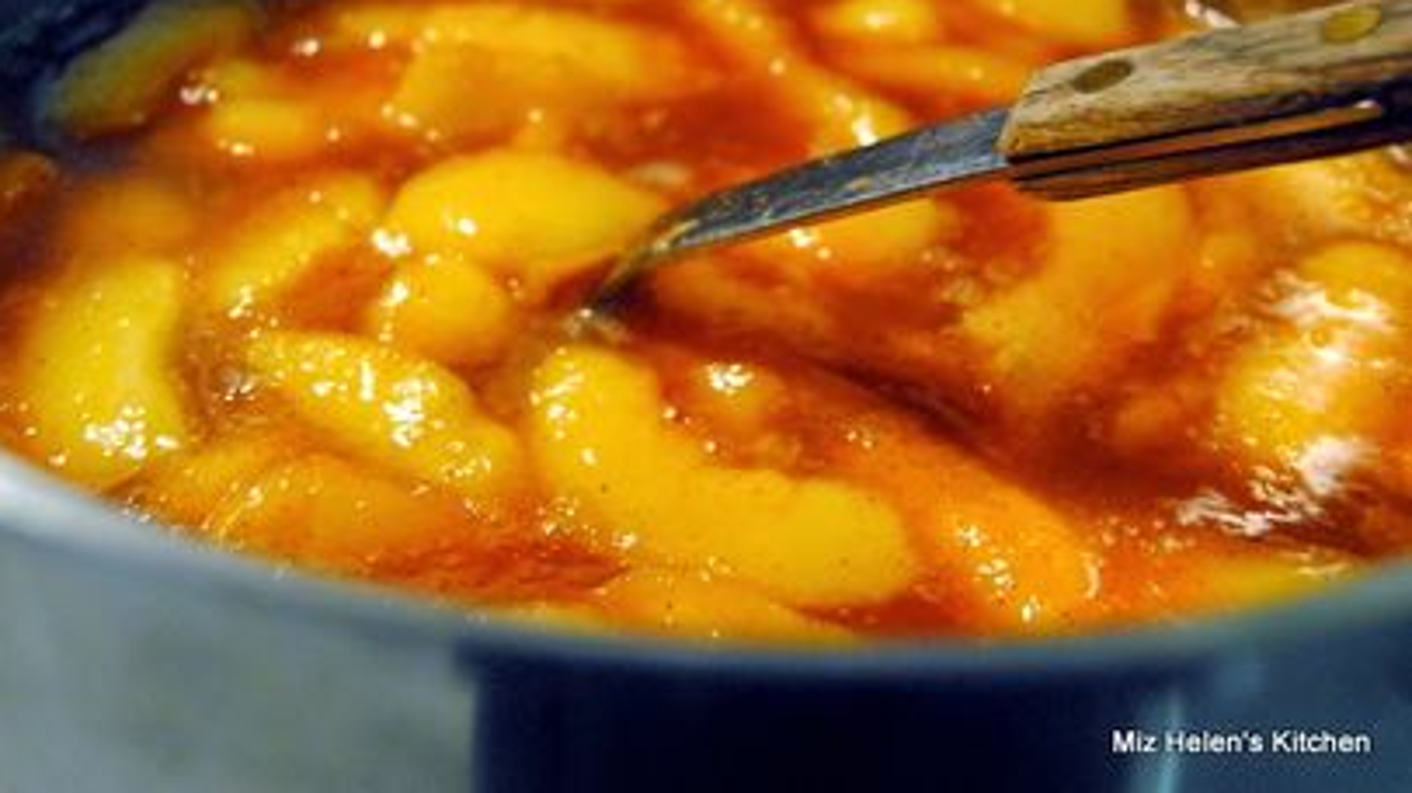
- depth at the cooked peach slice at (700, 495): 47.3 centimetres
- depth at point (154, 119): 55.7 centimetres
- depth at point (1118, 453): 49.6 centimetres
